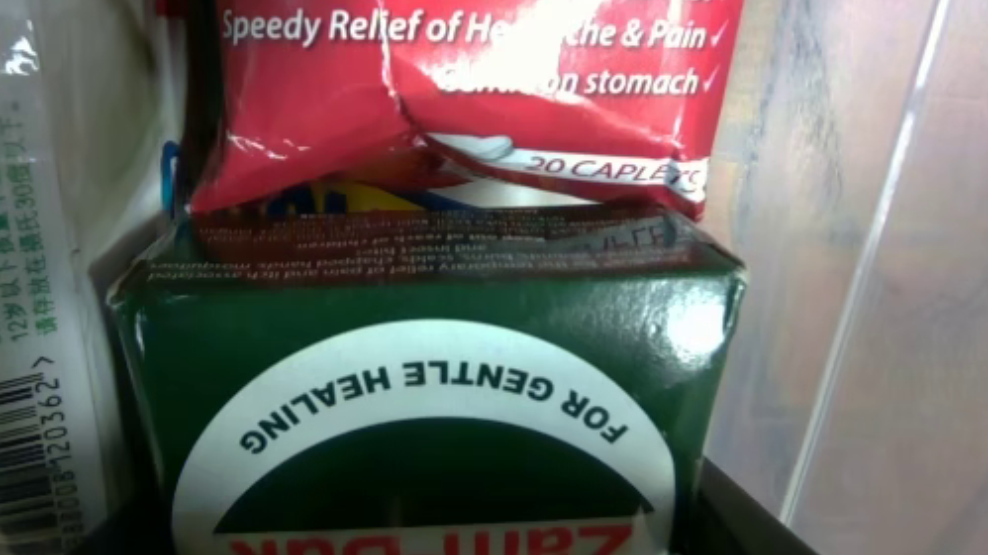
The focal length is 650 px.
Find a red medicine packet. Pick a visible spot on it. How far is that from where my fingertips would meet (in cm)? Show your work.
Where the fingertips would meet: pixel (410, 479), depth ≈ 9.5 cm
Red medicine packet: pixel (474, 34), depth ≈ 6.8 cm
Ahead = object depth - fingertip depth = 6.8 - 9.5 = -2.7 cm
Right of the fingertips ≈ 0.7 cm
Down from the fingertips ≈ -5.7 cm
Straight-line distance = √(ahead² + right² + down²) = √((-2.7)² + 0.7² + (-5.7)²) = 6.3 cm
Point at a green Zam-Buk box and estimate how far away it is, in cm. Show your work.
Location: (424, 379)
Edges: (141, 407), (709, 407)
Apparent size = 709 - 141 = 568 px
Actual size ≈ 5.9 cm
Depth = focal length × actual size / apparent size = 650 × 5.9 / 568 = 6.8 cm
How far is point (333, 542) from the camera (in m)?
0.070
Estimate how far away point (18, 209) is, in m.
0.066
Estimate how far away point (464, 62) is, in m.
0.069
